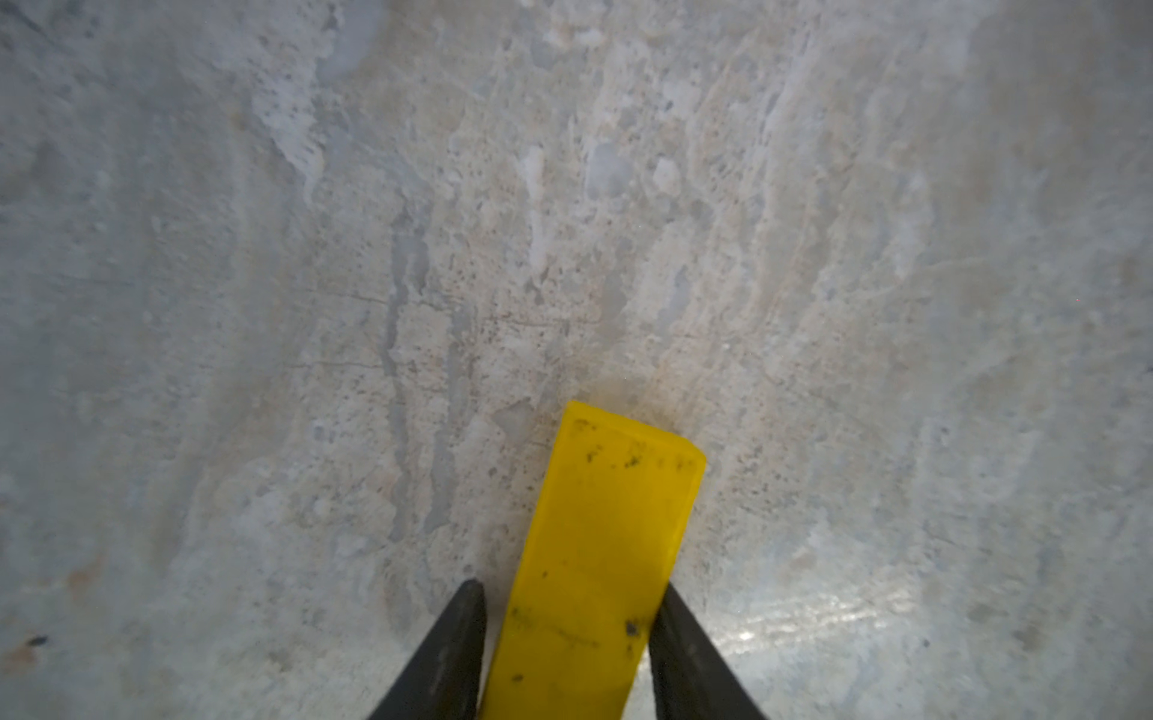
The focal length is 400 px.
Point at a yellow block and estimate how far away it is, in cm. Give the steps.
Location: (622, 481)
Edges: (521, 558), (661, 600)
Span in pixels = √((661 - 521)² + (600 - 558)²) = 146 px
True span ≈ 2.9 cm
Depth = focal length × true span / span in pixels = 400 × 2.9 / 146 = 7.9 cm
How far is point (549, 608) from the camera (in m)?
0.08
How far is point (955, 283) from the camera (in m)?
0.09
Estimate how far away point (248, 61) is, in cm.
8.6
